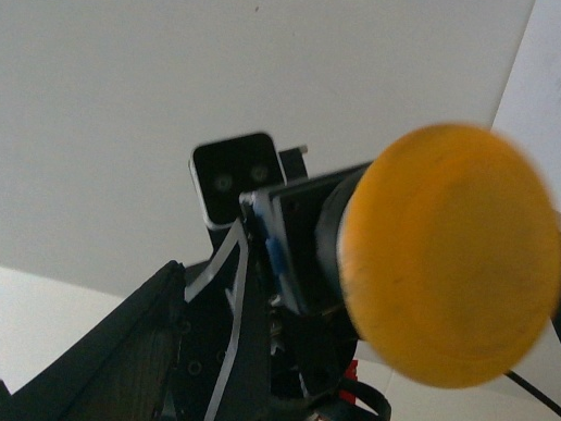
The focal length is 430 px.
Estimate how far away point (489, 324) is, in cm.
6.5
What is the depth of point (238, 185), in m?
0.222
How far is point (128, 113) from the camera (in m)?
0.658
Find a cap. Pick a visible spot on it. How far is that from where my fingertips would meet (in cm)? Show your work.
Where the fingertips would meet: pixel (342, 262), depth ≈ 10.0 cm
Cap: pixel (454, 251), depth ≈ 6.4 cm
Forward = object depth − fingertip depth = 6.4 − 10.0 = -3.6 cm
Right of the fingertips ≈ 1.4 cm
Down from the fingertips ≈ -1.0 cm
Total distance = √(forward² + right² + down²) = √((-3.6)² + 1.4² + (-1.0)²) = 4.0 cm
